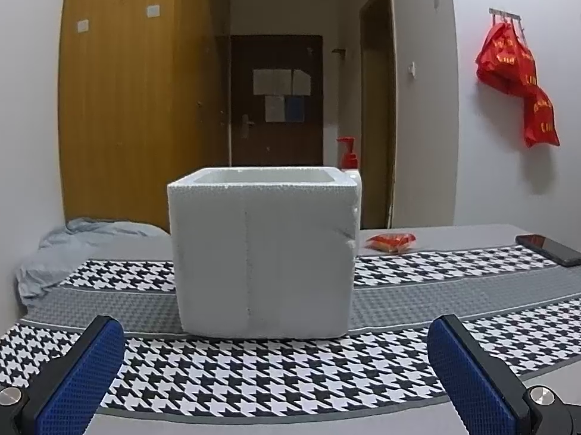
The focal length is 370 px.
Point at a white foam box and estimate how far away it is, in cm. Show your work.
Position in the image: (265, 252)
Edge pixels: (172, 253), (356, 253)
Size in the image = 356 - 172 = 184 px
True size ≈ 17.8 cm
Distance from the camera = focal length · true size / size in the image = 370 · 17.8 / 184 = 35.8 cm
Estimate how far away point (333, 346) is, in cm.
35.2
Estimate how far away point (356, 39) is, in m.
3.046
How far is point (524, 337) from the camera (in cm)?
32.0
